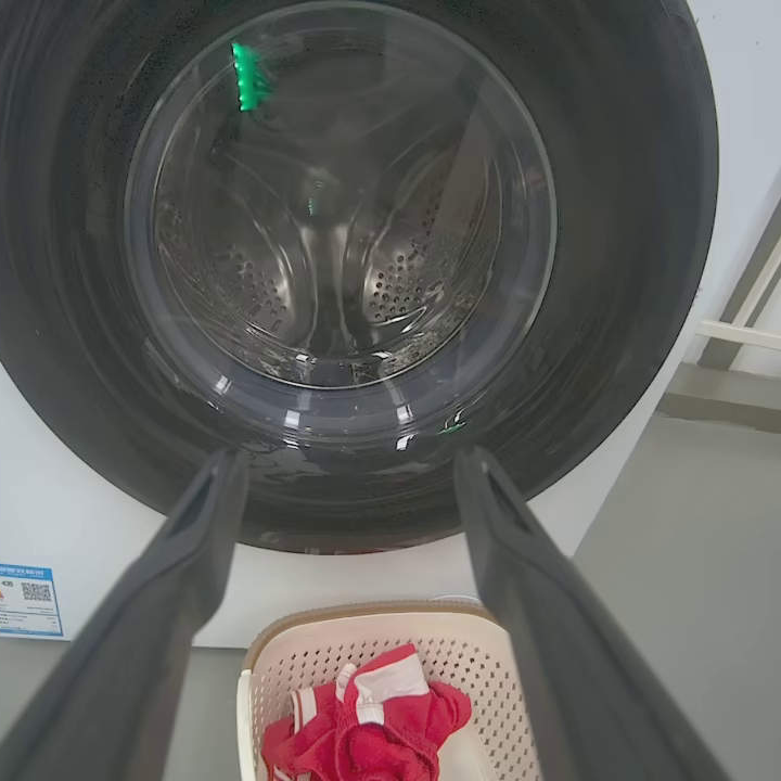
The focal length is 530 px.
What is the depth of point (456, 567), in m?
0.596
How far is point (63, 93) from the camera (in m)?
0.340
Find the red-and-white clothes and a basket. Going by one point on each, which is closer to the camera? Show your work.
Red-and-white clothes: at (360, 732), depth ≈ 47.4 cm
Basket: at (371, 617), depth ≈ 56.1 cm
Comparison: 47.4 < 56.1
Closer: red-and-white clothes
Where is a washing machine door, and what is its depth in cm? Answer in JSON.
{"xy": [22, 272], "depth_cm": 37.3}
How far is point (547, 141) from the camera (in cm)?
36.7
